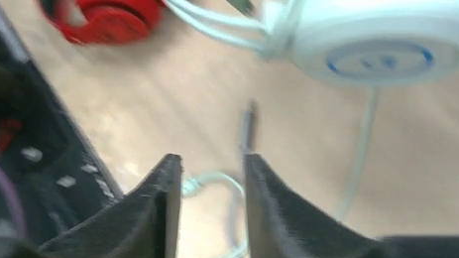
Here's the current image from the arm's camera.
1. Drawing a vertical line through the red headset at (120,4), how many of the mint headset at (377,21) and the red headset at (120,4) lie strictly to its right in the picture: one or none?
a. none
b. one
b.
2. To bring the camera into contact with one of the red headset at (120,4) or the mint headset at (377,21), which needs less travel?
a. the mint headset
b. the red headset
a.
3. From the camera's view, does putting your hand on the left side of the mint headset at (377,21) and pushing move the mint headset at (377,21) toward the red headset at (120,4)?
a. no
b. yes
a.
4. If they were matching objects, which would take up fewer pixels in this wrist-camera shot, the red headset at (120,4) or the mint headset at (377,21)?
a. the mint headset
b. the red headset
b.
